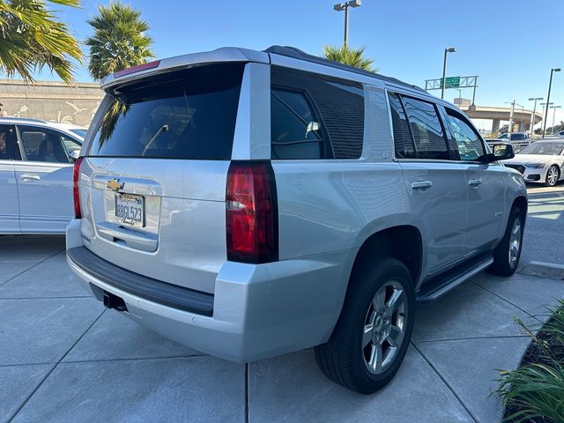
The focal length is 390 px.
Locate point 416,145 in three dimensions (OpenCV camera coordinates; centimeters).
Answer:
(101, -49, 294)

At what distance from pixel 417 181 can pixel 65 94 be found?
20018 millimetres

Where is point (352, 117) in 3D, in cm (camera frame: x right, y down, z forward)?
(43, -57, 238)

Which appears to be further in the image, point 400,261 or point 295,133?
point 400,261

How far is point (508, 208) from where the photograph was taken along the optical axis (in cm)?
427

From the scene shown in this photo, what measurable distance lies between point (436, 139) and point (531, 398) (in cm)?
199

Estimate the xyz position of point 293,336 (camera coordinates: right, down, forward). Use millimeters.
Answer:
(55, 628, 1970)

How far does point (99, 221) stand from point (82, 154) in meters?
0.67

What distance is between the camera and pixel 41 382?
260cm

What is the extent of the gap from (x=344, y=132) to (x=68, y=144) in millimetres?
4534

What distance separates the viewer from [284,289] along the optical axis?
6.01ft

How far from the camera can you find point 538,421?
7.05ft

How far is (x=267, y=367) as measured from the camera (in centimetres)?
279

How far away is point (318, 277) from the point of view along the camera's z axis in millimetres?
1972

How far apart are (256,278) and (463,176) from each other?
7.83 ft

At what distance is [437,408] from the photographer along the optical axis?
2.37 meters

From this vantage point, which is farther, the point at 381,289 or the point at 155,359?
the point at 155,359

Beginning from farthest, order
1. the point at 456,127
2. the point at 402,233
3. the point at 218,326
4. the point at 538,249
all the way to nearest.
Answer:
the point at 538,249 > the point at 456,127 > the point at 402,233 > the point at 218,326

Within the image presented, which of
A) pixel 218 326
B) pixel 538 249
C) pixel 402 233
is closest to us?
pixel 218 326

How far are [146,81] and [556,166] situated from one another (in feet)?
46.9

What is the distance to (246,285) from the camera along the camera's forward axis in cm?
173

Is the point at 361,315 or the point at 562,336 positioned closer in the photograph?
the point at 361,315

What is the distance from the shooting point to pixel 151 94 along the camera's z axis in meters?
2.43
